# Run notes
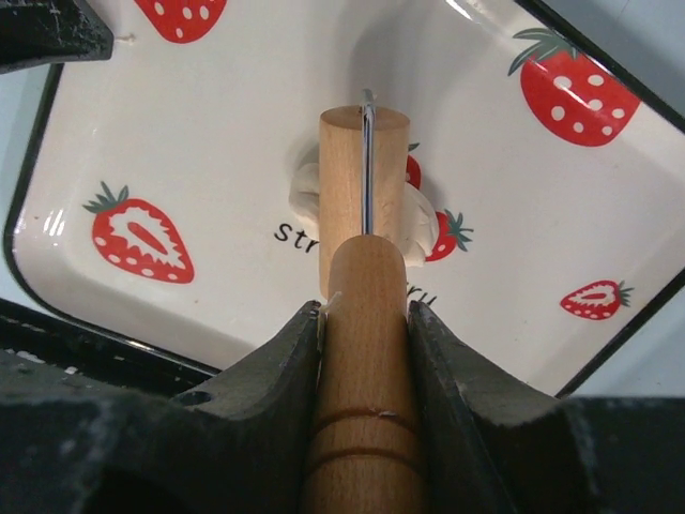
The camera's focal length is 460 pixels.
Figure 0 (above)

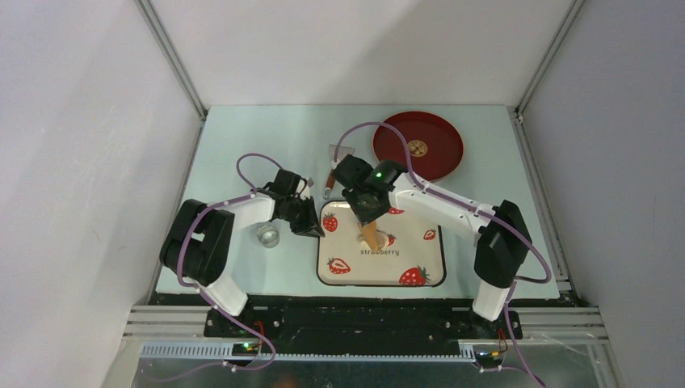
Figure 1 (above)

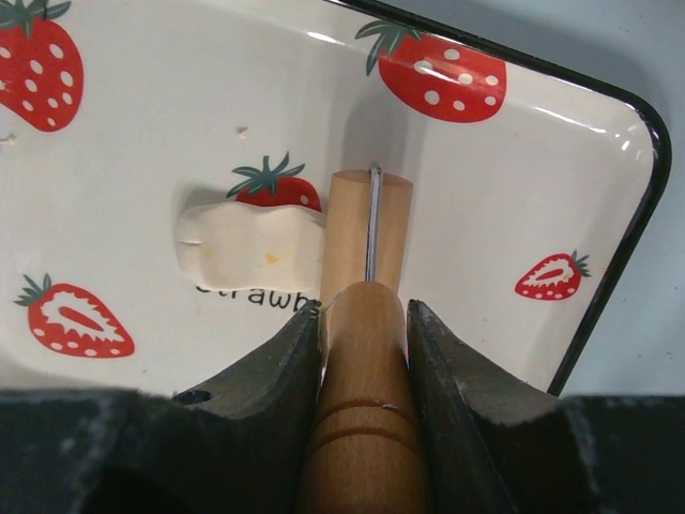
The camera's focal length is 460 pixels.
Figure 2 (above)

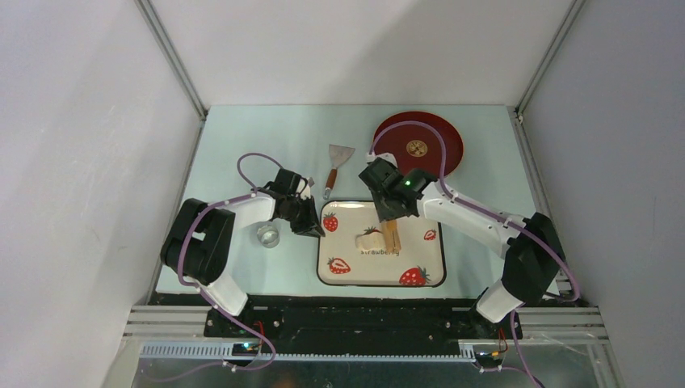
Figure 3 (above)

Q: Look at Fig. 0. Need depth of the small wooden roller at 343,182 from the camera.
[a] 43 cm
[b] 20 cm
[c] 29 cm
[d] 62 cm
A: b
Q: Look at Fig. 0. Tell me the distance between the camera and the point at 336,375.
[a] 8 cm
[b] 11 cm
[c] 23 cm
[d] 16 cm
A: b
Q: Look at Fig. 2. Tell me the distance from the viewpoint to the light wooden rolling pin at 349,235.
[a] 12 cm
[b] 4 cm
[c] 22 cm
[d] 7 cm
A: c
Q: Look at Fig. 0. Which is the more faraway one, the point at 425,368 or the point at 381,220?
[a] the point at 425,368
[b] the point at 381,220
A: b
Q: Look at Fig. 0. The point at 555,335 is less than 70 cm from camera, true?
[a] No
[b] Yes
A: b
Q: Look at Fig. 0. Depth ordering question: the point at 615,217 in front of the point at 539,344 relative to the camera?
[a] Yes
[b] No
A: a
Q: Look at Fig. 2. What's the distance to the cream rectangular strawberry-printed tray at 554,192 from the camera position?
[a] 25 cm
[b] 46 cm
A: a
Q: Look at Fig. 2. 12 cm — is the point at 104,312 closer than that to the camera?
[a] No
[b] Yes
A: a
